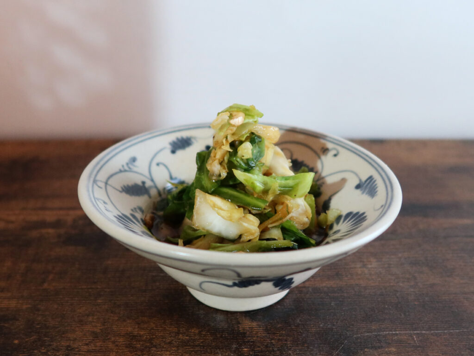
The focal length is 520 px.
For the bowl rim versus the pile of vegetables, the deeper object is the pile of vegetables.
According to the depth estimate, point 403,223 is 13.6 inches from the camera.
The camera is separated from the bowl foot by 10.4 inches.
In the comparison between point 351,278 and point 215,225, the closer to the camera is point 215,225.
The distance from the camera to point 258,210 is 10.4 inches.
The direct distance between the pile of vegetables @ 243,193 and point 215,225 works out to 0.9 inches.
